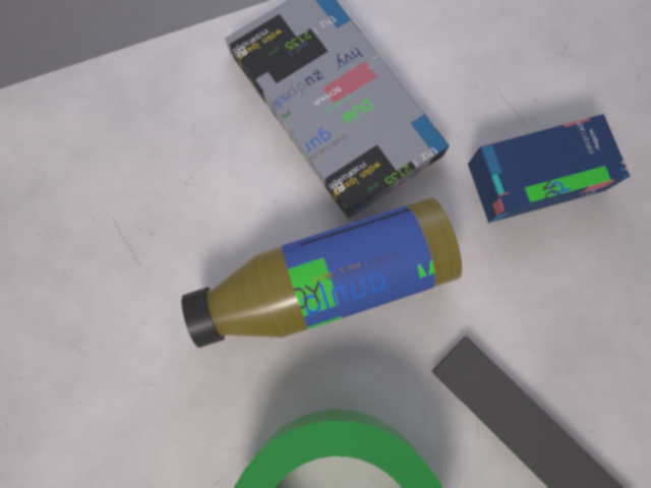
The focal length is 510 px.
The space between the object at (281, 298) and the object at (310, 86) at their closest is 1 cm.
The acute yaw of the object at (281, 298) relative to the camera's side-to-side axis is 18 deg.
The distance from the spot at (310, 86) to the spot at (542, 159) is 14 cm.
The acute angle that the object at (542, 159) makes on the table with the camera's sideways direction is 15 deg.
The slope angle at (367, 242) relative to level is 17 deg.
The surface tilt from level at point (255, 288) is 22 deg.
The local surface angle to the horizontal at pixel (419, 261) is 26 deg.
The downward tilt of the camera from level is 78 deg.
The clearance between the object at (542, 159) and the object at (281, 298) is 4 cm.
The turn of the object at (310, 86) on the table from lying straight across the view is 56 deg.
